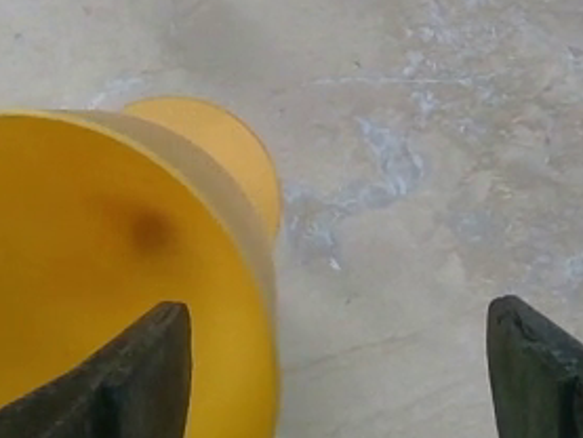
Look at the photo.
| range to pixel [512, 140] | 29.4 cm. |
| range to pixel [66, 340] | 20.7 cm. |
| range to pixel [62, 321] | 20.8 cm. |
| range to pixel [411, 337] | 30.8 cm. |
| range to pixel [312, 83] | 29.1 cm. |
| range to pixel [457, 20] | 28.7 cm. |
